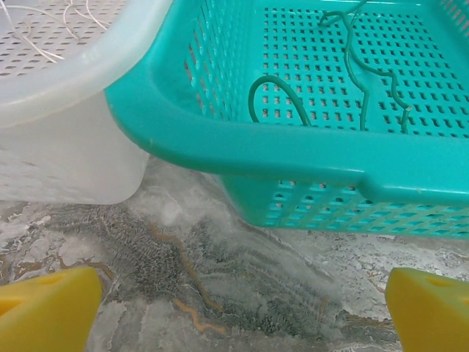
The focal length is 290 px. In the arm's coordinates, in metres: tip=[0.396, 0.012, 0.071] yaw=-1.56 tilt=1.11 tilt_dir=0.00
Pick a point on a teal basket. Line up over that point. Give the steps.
Teal basket: pixel (292, 151)
Where the gripper would land: (239, 320)
Error right in the image ≈ 0.009 m
Error up in the image ≈ 0.011 m
Image right, in the arm's axes = (cos(yaw), sin(yaw)) = (cos(-1.56), sin(-1.56)) = (0.011, -1.000)
Image up, in the arm's axes = (-sin(yaw), cos(yaw)) = (1.000, 0.011)
Move = error right × image right + error up × image up = 0.009 × (0.011, -1.000) + 0.011 × (1.000, 0.011) = (0.011, -0.009) m
Goal = tip + move = (0.396, 0.012) + (0.011, -0.009) = (0.407, 0.003) m
Distance to move = √(0.011² + (-0.009)²) = 0.014 m
Already lined up (within 0.02 m)? 0.014 < 0.02, so yes
